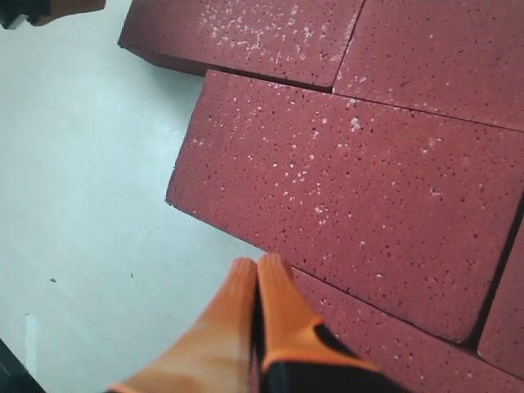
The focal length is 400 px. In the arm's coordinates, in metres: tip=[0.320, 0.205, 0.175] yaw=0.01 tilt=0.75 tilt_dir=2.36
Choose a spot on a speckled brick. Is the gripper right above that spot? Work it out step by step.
Speckled brick: pixel (388, 202)
Where the gripper would land: (384, 267)
Offset right in the image: about 0.003 m
Offset up in the image: about 0.038 m
Image right, in the arm's axes = (cos(yaw), sin(yaw)) = (cos(0.01), sin(0.01)) = (1.000, 0.010)
Image up, in the arm's axes = (-sin(yaw), cos(yaw)) = (-0.010, 1.000)
Move = offset right * image right + offset up * image up = 0.003 * (1.000, 0.010) + 0.038 * (-0.010, 1.000) = (0.003, 0.038) m
New position = tip + move = (0.320, 0.205) + (0.003, 0.038) = (0.323, 0.243) m
Length of the move = sqrt(0.003^2 + 0.038^2) = 0.038 m
Lined up (within 0.02 m)? 0.038 >= 0.02, so no
